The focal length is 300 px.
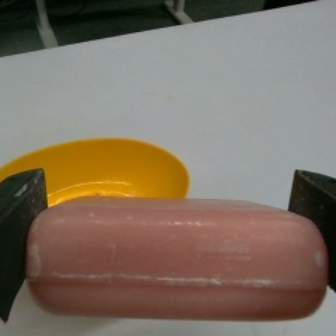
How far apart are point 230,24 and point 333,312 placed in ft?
1.139

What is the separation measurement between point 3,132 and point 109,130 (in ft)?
0.308

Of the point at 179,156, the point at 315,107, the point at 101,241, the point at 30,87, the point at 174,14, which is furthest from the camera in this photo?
the point at 174,14

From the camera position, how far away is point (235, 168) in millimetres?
266

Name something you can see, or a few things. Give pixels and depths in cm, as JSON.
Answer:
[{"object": "orange bowl", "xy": [105, 164], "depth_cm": 19.9}]

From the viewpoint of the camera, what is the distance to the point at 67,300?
6.7cm

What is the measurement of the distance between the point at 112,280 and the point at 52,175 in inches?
5.44

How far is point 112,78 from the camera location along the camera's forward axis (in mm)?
315

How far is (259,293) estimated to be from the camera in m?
0.071

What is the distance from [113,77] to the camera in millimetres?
317

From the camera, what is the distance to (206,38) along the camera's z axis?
382 millimetres

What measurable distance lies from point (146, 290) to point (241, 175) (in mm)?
207

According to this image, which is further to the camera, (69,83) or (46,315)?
(69,83)

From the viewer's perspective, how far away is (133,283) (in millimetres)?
67

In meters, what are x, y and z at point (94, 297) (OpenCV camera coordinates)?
(-0.017, 0.029, 0.067)

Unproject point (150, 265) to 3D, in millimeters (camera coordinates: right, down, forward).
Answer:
(-4, 22, 68)

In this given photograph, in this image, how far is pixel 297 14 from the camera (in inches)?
17.50

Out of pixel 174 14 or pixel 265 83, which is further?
pixel 174 14
